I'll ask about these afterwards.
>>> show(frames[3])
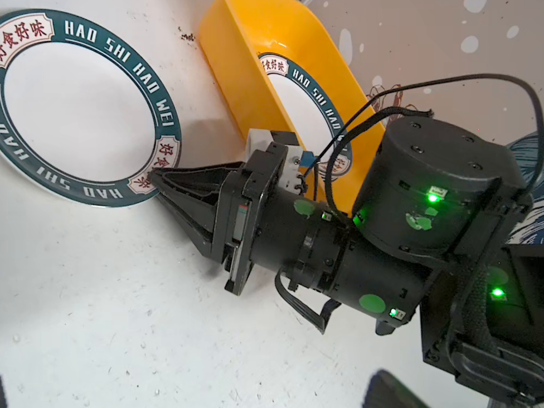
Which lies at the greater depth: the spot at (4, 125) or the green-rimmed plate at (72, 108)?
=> green-rimmed plate at (72, 108)
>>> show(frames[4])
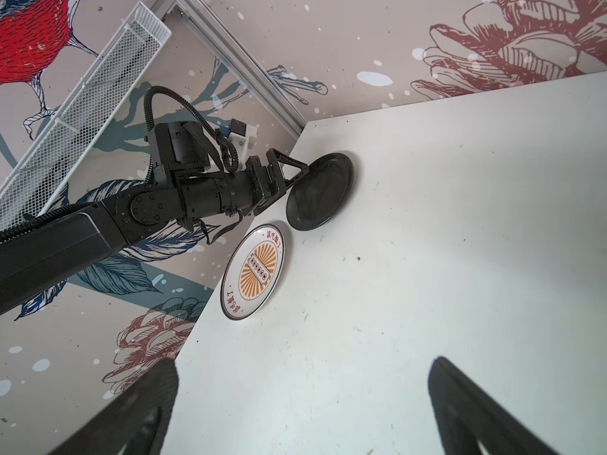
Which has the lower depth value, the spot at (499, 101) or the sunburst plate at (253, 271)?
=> spot at (499, 101)
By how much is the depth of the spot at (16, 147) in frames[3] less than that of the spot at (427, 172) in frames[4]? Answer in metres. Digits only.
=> 0.116
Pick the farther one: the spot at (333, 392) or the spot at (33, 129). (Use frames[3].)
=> spot at (333, 392)
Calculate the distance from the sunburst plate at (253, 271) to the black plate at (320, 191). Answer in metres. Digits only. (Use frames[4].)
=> 0.193
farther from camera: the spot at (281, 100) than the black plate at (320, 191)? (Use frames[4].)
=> Yep.
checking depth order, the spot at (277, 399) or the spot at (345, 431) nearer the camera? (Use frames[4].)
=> spot at (345, 431)
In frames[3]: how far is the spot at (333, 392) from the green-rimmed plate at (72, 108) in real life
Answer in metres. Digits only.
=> 0.335
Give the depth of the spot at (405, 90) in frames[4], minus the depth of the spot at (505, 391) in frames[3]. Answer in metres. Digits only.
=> 0.174
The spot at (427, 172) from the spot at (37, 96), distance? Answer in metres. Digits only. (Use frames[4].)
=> 0.620
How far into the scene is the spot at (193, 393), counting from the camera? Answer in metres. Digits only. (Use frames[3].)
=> 0.270
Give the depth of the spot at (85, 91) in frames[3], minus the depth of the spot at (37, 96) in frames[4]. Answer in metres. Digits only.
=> -0.121
